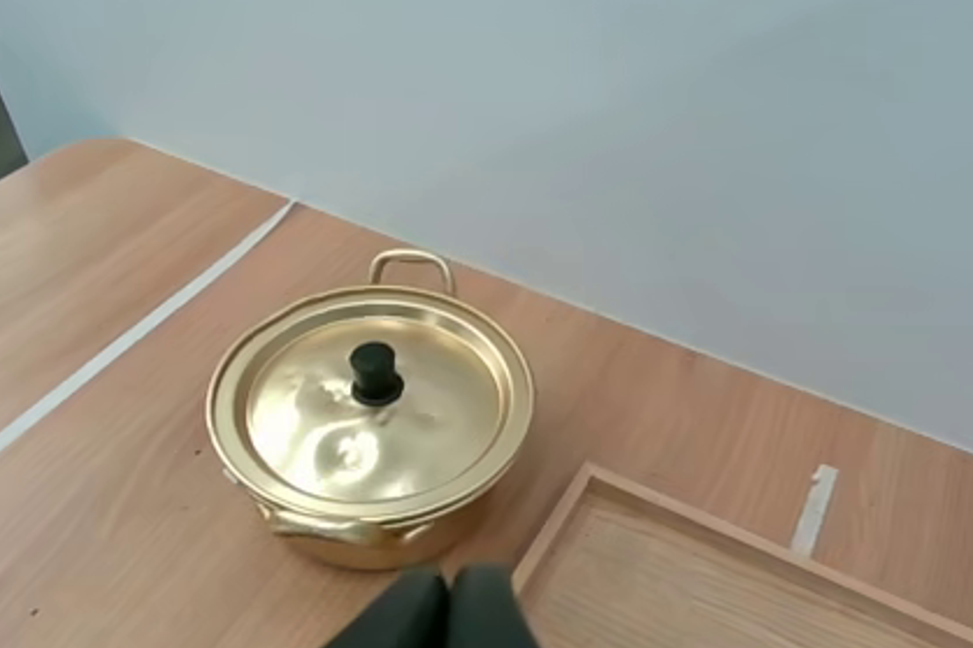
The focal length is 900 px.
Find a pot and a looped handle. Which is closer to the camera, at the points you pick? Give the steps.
Pot: at (372, 409), depth ~ 46.6 cm
Looped handle: at (393, 254), depth ~ 54.0 cm
Depths: 46.6 < 54.0
Closer: pot
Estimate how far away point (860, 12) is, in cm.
44.1
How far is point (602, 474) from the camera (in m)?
0.52
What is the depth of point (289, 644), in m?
0.45
